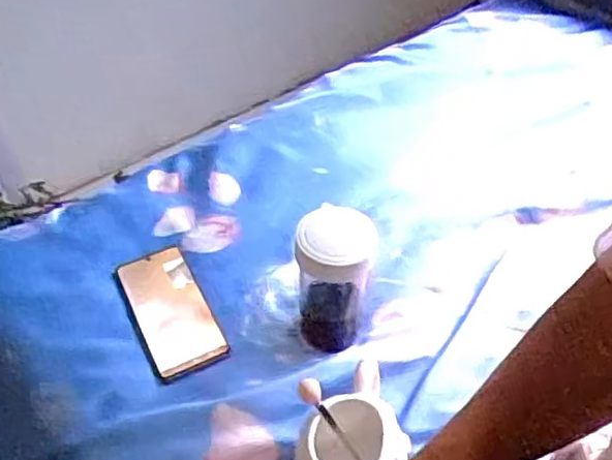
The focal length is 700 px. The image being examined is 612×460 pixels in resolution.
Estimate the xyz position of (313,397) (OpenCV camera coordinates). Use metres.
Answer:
(0.006, 0.137, 0.566)

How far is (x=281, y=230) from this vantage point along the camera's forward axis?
786mm

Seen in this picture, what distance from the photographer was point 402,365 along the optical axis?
2.185ft

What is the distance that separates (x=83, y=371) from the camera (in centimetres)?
67.3

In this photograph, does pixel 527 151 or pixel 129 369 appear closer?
pixel 129 369

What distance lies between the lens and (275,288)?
736 mm

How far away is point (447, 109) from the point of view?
3.147 ft

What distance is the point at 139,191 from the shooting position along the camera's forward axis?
33.01 inches

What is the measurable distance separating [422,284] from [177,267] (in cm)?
26.3

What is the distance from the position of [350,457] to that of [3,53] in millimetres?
1298

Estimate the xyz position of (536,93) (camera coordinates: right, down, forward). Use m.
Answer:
(0.318, -0.188, 0.968)

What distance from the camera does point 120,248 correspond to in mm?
787

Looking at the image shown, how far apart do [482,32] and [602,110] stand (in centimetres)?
24.3

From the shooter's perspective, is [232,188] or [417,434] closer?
[417,434]

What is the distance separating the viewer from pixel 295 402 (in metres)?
0.637

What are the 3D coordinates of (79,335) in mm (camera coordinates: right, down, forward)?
(-228, 106, 706)

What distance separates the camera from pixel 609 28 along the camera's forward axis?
42.91 inches

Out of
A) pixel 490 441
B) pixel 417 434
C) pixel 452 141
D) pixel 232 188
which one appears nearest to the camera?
pixel 490 441

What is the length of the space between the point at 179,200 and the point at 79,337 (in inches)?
8.07

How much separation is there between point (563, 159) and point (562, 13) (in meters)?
0.342

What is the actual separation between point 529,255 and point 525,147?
20.5 centimetres

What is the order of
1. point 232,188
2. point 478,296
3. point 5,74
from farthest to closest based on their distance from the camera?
1. point 5,74
2. point 232,188
3. point 478,296

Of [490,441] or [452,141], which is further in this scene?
[452,141]
